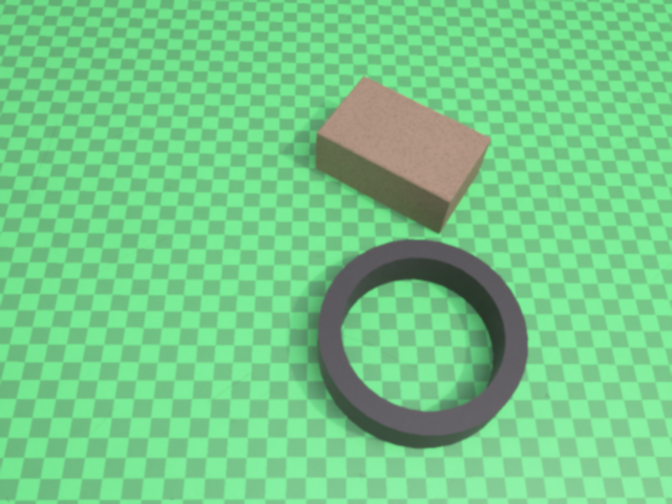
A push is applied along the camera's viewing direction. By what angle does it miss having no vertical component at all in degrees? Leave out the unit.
61
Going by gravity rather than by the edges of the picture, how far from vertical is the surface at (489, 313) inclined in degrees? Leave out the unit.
0
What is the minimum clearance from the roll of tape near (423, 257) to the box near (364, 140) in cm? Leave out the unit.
1.9
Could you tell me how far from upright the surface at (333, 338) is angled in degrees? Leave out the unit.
90
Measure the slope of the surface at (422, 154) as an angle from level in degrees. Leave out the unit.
0
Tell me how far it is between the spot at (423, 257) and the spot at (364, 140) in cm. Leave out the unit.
7.1
